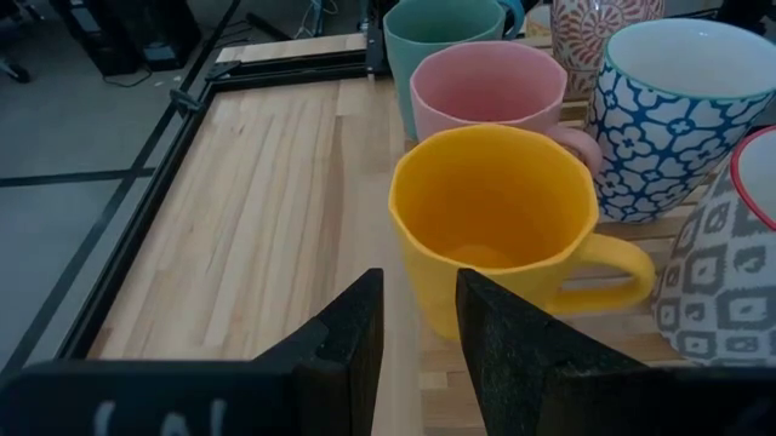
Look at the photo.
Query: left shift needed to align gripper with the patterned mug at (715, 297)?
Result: no
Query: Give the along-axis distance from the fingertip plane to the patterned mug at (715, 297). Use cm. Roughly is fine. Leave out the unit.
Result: 5
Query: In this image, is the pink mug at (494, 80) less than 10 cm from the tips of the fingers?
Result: no
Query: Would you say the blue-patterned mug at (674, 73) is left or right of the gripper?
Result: right
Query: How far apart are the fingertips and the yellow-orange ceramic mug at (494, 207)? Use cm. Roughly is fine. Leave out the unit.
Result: 13
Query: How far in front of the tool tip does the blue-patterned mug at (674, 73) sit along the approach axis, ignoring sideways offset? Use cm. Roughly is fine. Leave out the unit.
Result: 15
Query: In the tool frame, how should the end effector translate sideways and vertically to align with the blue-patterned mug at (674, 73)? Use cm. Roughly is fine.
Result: 16 right, 6 up
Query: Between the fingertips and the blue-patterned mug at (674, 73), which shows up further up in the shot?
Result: the blue-patterned mug at (674, 73)
